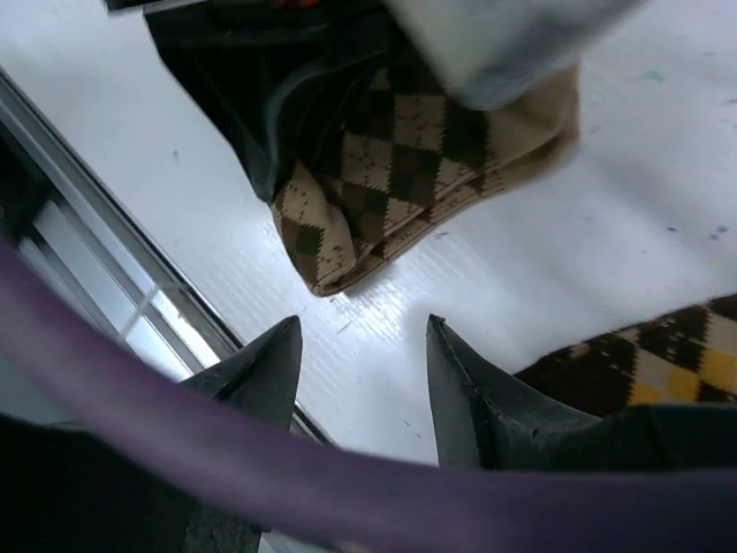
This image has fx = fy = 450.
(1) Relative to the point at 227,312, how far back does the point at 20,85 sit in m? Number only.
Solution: 0.062
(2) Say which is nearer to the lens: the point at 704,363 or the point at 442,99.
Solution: point at 704,363
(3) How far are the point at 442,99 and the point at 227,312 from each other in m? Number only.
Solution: 0.152
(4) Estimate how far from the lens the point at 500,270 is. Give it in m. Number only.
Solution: 0.199
